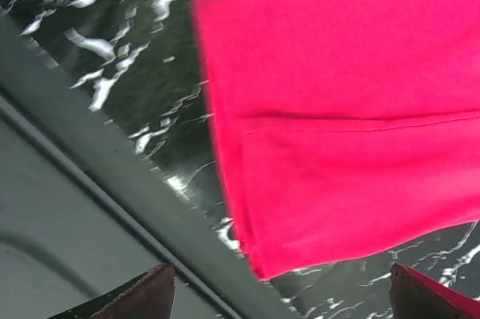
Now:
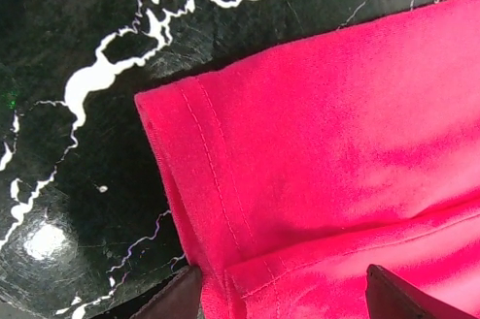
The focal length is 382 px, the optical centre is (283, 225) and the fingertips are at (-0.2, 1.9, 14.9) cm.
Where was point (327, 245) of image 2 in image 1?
[304, 121]
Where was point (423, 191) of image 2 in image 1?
[376, 99]
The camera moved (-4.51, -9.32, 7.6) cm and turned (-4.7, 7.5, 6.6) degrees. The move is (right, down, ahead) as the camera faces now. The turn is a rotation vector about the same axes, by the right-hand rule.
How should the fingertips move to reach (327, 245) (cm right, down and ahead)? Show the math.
Same point in image 1: (304, 121)
Lens distortion: small
Corrected for the turn = (304, 121) rotated by (4.7, -7.5, -6.6) degrees = (240, 87)
Parallax in y = 87 - 245 = -158 px
Pixels from centre = 87 - 225 = -138 px
Depth = (focal length * move down - pixels from centre * move ahead) / parallax = (382 * (-9.32) - (-138) * 7.6) / (-158) = (-3560.24 - (-1048.8)) / (-158) = -2511.44 / (-158) = 15.9 cm
Right of the camera = (x - centre x) * depth / focal length = (327 - 283) * 15.9 / 382 = 1.8 cm
Down from the camera = (y - centre y) * depth / focal length = (245 - 225) * 15.9 / 382 = 0.8 cm
From the fingertips = (right, down, depth) - fingertips = (1.8, 0.8, 15.9) - (-0.2, 1.9, 14.9) = (2.0, -1.1, 1.0) cm
Between the fingers? maybe
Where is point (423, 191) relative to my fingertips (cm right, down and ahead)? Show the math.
Same point in image 1: (376, 99)
Lens distortion: small
Corrected for the turn = (376, 99) rotated by (4.7, -7.5, -6.6) degrees = (310, 59)
Parallax in y = 59 - 191 = -132 px
Pixels from centre = 59 - 225 = -166 px
Depth = (focal length * move down - pixels from centre * move ahead) / parallax = (382 * (-9.32) - (-166) * 7.6) / (-132) = (-3560.24 - (-1261.6)) / (-132) = -2298.64 / (-132) = 17.4 cm
Right of the camera = (x - centre x) * depth / focal length = (423 - 283) * 17.4 / 382 = 6.4 cm
Down from the camera = (y - centre y) * depth / focal length = (191 - 225) * 17.4 / 382 = -1.5 cm
From the fingertips = (right, down, depth) - fingertips = (6.4, -1.5, 17.4) - (-0.2, 1.9, 14.9) = (6.6, -3.4, 2.5) cm
Between the fingers? no
